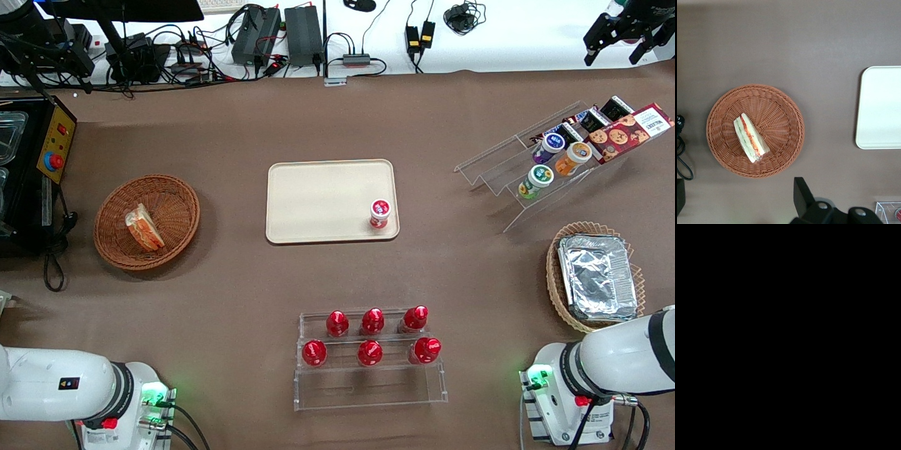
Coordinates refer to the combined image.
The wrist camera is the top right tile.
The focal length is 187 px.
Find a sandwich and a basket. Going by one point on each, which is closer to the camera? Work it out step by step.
Sandwich: pixel (751, 138), depth: about 51.9 cm
Basket: pixel (781, 120), depth: about 59.0 cm
Comparison: 51.9 < 59.0
Answer: sandwich
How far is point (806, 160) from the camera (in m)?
0.635
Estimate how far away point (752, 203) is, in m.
0.674
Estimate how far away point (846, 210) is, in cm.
63.9
